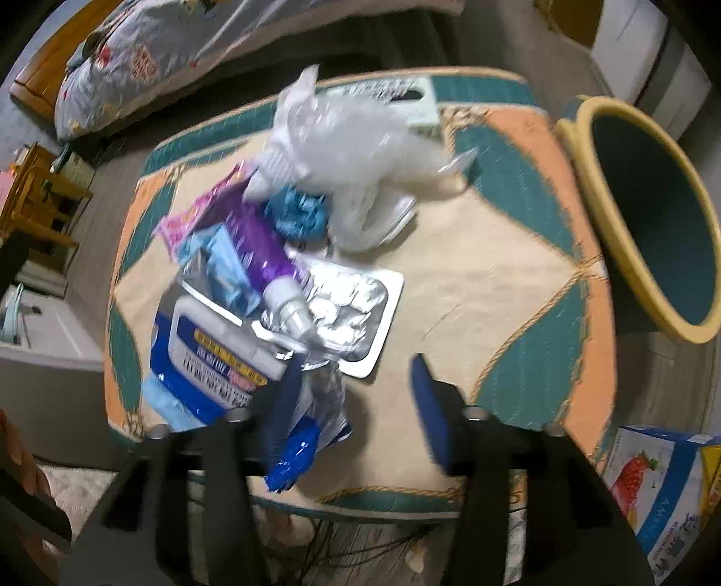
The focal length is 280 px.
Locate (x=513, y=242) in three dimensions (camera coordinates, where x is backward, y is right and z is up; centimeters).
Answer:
(-16.7, 10.8, 3.7)

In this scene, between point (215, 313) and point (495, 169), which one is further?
point (495, 169)

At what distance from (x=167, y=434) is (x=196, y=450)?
0.42 inches

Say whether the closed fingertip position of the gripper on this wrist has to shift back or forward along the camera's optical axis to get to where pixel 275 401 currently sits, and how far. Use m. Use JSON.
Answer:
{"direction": "back", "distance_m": 0.048}

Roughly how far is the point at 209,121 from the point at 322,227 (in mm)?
256

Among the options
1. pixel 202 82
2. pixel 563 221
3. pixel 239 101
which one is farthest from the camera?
pixel 239 101

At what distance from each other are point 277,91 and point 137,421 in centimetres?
80.1

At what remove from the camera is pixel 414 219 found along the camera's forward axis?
187 mm

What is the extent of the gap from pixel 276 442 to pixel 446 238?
0.524 feet

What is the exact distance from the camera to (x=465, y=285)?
0.556ft

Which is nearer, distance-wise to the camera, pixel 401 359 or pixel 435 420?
pixel 435 420

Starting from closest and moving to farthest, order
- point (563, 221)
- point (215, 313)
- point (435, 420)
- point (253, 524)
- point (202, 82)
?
1. point (253, 524)
2. point (435, 420)
3. point (215, 313)
4. point (563, 221)
5. point (202, 82)

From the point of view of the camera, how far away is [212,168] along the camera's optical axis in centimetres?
24.8

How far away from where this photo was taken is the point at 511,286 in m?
0.162

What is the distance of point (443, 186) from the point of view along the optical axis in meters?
0.187

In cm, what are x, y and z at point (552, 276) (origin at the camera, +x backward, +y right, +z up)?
(-15.5, 13.3, 1.3)

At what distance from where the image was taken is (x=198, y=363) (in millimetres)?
142

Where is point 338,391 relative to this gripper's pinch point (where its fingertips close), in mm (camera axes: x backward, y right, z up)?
(-1, -10, -10)

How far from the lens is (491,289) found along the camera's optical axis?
0.165 m

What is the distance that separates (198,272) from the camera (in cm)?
15.6

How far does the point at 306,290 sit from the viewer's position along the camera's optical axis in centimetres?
18.4

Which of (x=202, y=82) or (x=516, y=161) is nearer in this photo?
(x=516, y=161)

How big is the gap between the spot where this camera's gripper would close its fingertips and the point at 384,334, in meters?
0.045

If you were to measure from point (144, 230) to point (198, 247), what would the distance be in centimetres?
17.1

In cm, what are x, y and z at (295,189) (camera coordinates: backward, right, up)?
(-17.7, -4.2, 7.3)

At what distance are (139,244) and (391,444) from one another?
0.332 m

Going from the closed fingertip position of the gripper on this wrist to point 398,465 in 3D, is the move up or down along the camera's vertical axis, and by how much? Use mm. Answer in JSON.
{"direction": "down", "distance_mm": 71}
